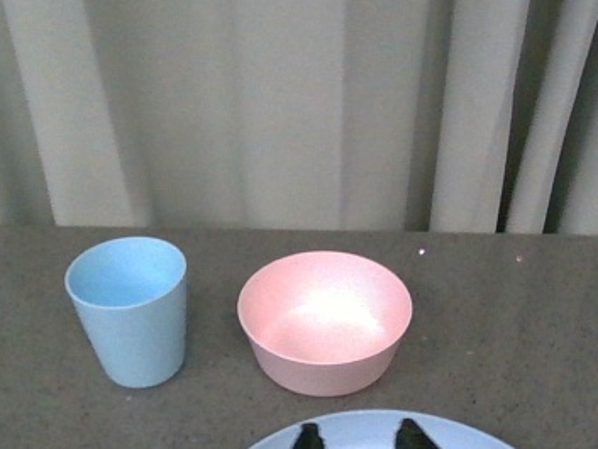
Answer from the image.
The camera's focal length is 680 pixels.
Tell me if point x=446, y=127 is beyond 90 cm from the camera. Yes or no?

no

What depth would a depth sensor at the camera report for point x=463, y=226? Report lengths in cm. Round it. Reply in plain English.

About 62 cm.

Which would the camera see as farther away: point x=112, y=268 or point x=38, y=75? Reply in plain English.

I think point x=38, y=75.

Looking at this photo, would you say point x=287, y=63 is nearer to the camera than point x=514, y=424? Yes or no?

no

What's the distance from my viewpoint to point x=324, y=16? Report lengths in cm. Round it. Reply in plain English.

Point x=324, y=16 sits about 51 cm away.

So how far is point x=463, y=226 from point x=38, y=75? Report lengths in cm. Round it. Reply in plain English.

I get 38 cm.

